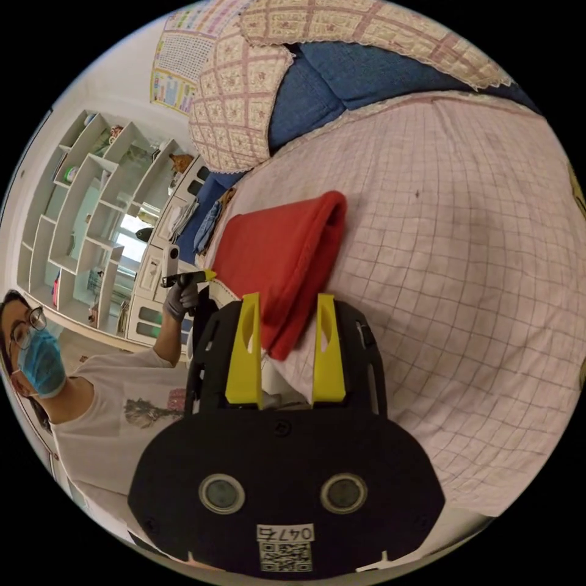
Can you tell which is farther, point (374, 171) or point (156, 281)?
point (156, 281)

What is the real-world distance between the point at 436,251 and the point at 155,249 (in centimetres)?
152.8

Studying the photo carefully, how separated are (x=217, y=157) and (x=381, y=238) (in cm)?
91.5

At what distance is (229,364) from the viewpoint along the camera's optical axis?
7.0 centimetres

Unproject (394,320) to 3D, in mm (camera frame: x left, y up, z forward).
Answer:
(-75, -18, 117)

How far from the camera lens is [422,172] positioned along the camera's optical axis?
11.9 cm

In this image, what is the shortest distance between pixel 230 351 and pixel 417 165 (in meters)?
0.24

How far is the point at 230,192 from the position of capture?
690 mm

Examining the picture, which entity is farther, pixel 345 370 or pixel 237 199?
pixel 237 199

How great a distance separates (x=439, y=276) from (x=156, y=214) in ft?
5.46

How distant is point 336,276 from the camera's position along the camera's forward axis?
16.6 centimetres

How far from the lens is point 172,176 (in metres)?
1.22

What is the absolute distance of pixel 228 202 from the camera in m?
0.69

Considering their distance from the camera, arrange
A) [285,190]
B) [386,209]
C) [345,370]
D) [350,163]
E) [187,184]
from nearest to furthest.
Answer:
[345,370], [386,209], [350,163], [285,190], [187,184]

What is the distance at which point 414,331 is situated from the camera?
0.339 feet

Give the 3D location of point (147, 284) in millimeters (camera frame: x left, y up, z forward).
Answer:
(1177, 87, 1057)

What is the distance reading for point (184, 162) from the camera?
38.31 inches

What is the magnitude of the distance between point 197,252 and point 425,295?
0.87m

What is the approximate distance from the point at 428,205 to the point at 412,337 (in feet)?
0.38

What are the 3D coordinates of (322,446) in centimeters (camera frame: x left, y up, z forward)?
(-0.8, -4.5, 3.9)

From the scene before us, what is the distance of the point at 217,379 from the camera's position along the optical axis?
2.48 inches

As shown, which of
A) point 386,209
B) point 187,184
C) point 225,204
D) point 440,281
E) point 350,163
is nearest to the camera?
point 440,281
